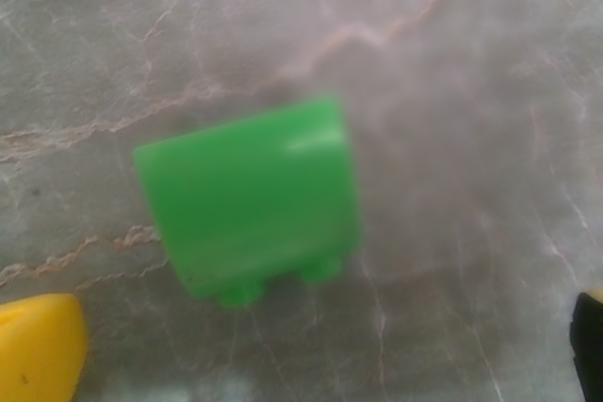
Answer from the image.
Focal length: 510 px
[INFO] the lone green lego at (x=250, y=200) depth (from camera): 79mm
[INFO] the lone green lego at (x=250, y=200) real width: 31mm
